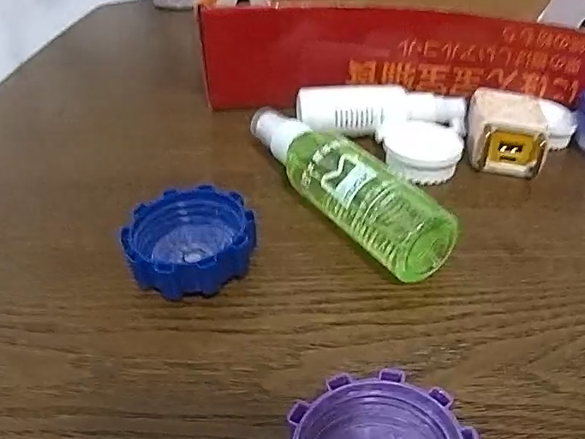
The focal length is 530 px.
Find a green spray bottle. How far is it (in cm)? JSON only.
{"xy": [372, 197], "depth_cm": 20.2}
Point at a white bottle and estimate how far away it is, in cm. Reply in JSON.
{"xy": [355, 107], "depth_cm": 27.2}
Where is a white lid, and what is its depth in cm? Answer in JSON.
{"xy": [420, 156], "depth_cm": 25.2}
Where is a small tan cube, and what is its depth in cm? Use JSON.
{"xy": [509, 133], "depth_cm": 25.3}
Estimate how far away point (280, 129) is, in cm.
25.0
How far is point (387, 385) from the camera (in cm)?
15.1
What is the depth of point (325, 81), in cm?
30.3
